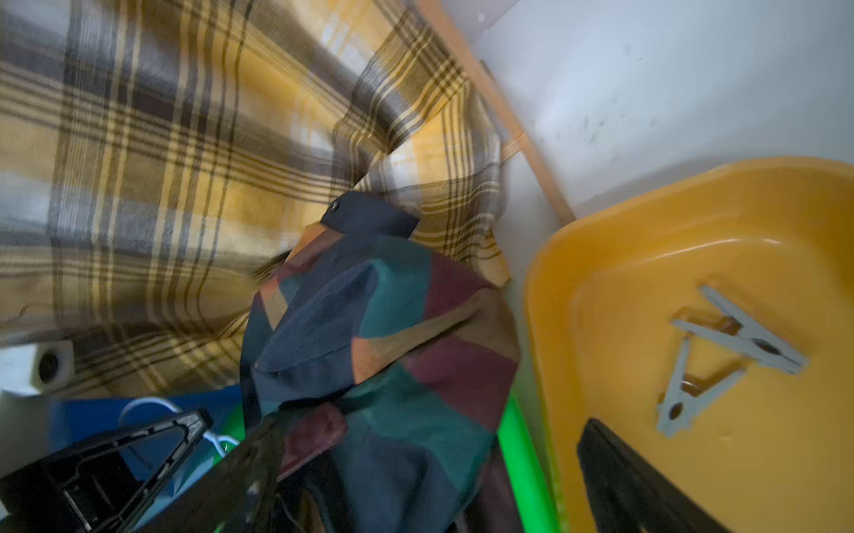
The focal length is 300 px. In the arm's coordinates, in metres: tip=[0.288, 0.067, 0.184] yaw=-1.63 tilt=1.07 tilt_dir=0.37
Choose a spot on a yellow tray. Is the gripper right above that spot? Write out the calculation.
Yellow tray: pixel (601, 258)
Spot straight below the gripper: (545, 430)
Gap right in the picture ≈ 0.046 m
Gap up in the picture ≈ 0.107 m
Picture right, in the arm's axes = (cos(yaw), sin(yaw)) = (cos(-1.63), sin(-1.63)) = (-0.059, -0.998)
Picture up, in the arm's axes = (-sin(yaw), cos(yaw)) = (0.998, -0.059)
Move = gap right · picture right + gap up · picture up = 0.046 · (-0.059, -0.998) + 0.107 · (0.998, -0.059) = (0.104, -0.052) m
Goal = tip + move = (0.288, 0.067) + (0.104, -0.052) = (0.392, 0.015) m
Length of the move = √(0.104² + (-0.052)²) = 0.116 m
Lined up (within 0.02 m)? 0.116 ≥ 0.02, so no
